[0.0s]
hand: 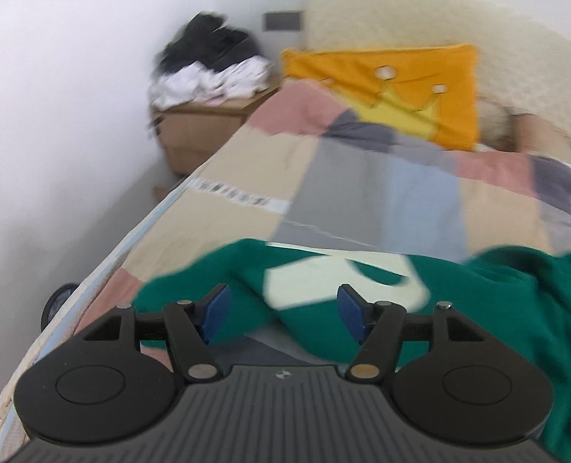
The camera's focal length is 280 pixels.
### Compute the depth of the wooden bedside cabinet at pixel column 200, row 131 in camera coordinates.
Depth: 89.8 centimeters.

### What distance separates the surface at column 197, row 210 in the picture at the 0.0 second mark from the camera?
That's 45.1 centimeters.

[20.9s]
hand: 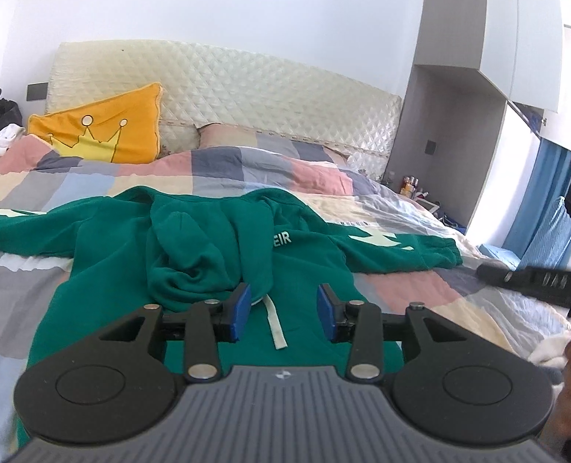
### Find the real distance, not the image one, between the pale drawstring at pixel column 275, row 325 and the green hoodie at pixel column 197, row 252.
Straight line: 15.7 centimeters.

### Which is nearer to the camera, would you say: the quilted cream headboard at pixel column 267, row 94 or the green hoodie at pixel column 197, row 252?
The green hoodie is nearer.

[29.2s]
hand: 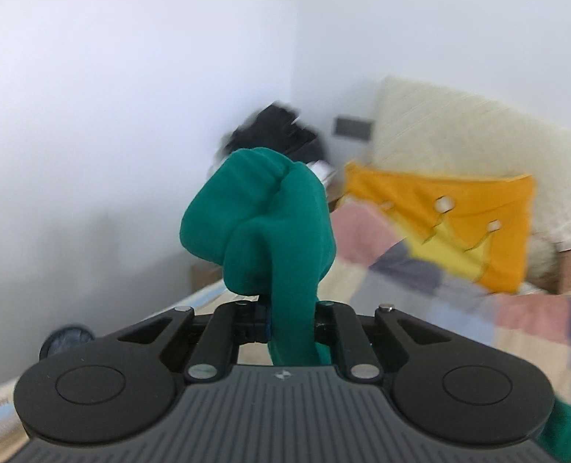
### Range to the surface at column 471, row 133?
Roughly 73.8 centimeters.

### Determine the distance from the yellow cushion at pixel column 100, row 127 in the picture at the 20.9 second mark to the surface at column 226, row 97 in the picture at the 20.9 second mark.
About 55.6 centimeters, straight-line.

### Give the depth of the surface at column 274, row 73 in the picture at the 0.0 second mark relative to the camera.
Close to 96.6 centimeters.

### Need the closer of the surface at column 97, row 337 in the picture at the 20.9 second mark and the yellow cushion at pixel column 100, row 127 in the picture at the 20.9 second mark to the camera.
The surface at column 97, row 337 in the picture at the 20.9 second mark, I think.

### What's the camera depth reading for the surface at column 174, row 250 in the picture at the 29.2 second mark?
Approximately 101.7 centimeters.

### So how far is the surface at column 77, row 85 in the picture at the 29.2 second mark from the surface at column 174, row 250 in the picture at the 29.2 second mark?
Approximately 69.9 centimeters.

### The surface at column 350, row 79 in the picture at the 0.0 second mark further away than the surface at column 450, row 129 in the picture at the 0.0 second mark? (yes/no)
yes

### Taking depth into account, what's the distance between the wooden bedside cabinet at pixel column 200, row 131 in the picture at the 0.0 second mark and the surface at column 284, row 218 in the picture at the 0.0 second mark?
It comes to 63.4 centimeters.

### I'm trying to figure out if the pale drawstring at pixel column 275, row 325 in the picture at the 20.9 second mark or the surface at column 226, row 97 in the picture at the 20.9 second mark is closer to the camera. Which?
The pale drawstring at pixel column 275, row 325 in the picture at the 20.9 second mark, I think.

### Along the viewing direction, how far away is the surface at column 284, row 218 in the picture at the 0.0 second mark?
The surface at column 284, row 218 in the picture at the 0.0 second mark sits about 44.3 centimeters away.

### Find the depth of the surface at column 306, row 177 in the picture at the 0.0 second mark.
Looks like 51.9 centimeters.

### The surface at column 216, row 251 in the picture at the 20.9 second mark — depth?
About 40.0 centimeters.

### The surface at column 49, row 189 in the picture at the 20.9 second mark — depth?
That's 54.9 centimeters.

